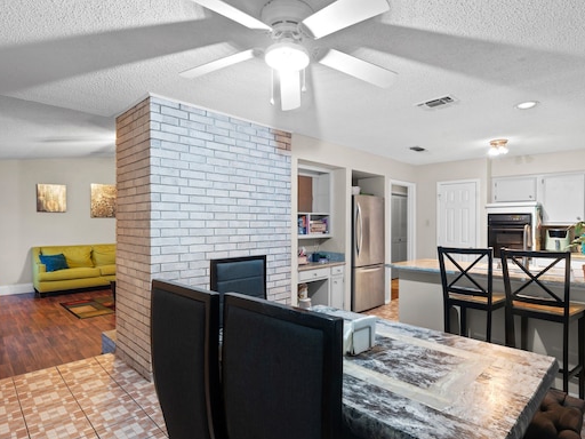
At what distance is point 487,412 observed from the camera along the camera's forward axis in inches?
38.2

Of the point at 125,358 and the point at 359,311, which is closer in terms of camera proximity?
the point at 125,358

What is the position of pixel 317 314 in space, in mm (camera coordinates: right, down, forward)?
(64, 241, 893)

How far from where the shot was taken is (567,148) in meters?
4.44

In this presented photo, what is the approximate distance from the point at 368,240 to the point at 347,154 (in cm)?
126

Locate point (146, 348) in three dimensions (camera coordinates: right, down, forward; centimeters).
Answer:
(-120, 107, 304)

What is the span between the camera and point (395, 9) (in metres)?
1.64

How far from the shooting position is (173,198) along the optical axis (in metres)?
3.06

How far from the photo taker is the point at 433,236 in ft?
19.1

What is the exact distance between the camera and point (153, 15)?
178 cm

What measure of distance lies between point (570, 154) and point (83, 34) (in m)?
5.56

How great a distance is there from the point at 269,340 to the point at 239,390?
0.22m

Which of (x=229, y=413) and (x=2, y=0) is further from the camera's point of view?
(x=2, y=0)

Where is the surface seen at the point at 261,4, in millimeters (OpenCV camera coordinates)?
(-139, -990, 1667)

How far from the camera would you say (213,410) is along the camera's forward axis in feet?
3.89

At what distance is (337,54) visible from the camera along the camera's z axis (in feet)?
5.50

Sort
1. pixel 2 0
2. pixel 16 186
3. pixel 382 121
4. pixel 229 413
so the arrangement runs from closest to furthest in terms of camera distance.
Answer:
pixel 229 413 → pixel 2 0 → pixel 382 121 → pixel 16 186

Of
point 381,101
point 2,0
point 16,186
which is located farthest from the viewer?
point 16,186

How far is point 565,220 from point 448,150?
1880 mm

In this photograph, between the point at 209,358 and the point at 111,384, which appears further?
the point at 111,384

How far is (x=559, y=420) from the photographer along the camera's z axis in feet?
4.69

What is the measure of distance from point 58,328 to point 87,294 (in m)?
2.31

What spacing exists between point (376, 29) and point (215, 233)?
2.18 meters
